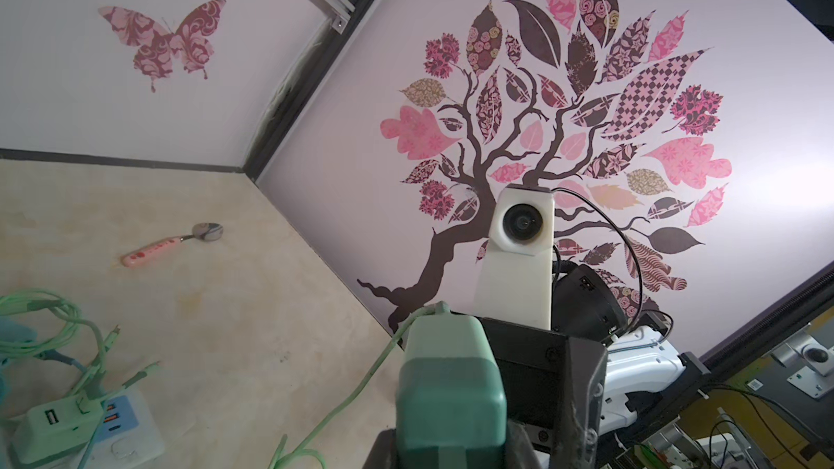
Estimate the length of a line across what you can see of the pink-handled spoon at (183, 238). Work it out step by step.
Physical size ≈ 16.6 cm
Edges: (120, 260), (222, 226)
Apparent size = √((222 − 120)² + (260 − 226)²) = 108 px
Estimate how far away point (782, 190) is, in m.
0.661
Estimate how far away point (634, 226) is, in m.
0.736
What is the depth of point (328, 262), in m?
0.927
